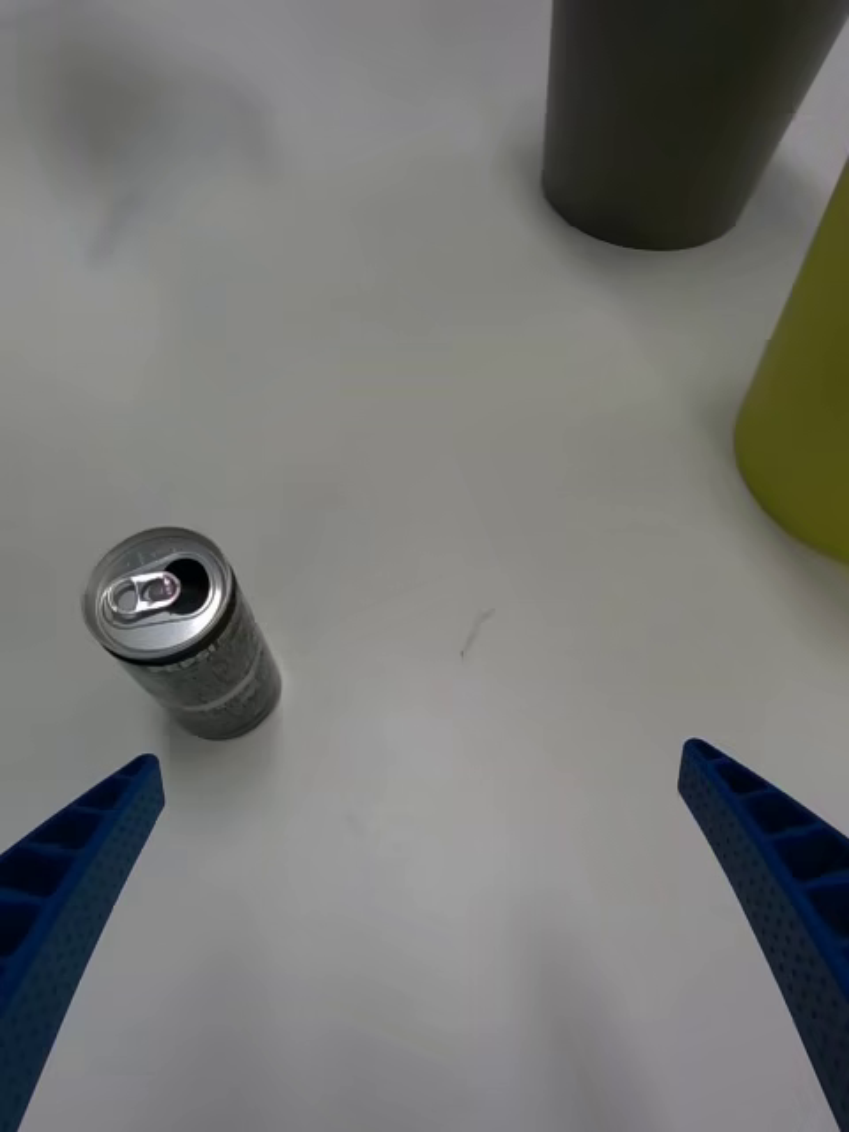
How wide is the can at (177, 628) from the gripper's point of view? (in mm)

Around 51 millimetres, I'd say.

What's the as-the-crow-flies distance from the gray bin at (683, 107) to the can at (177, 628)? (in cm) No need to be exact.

Around 42 centimetres, point to point.

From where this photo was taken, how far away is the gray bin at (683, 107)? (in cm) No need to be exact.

I'd estimate 41 centimetres.

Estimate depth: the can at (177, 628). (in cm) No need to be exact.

24 centimetres, roughly.

